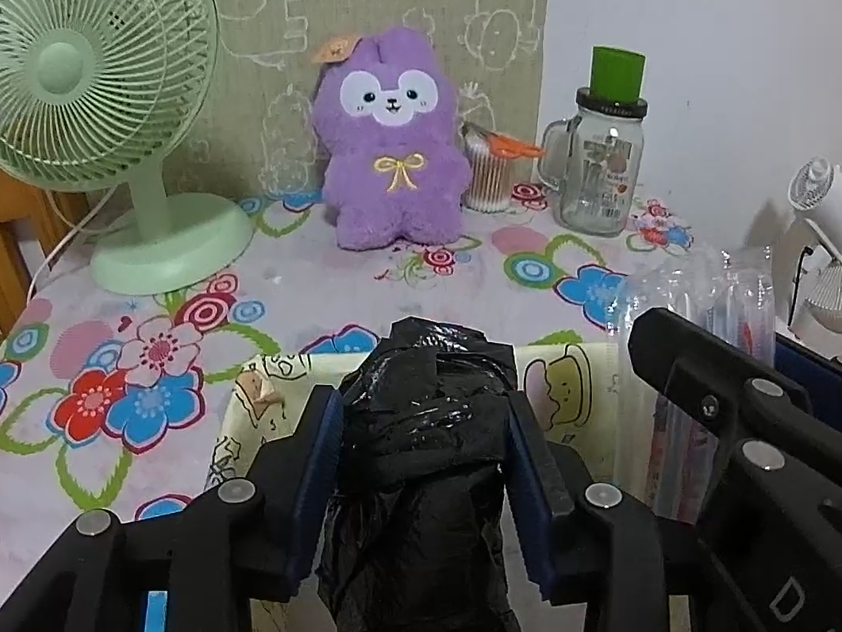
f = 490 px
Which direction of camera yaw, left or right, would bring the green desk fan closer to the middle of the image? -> left
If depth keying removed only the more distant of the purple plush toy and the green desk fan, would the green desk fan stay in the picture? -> yes
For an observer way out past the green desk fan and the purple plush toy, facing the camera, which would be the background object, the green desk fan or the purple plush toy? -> the green desk fan
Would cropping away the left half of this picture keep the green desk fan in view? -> no
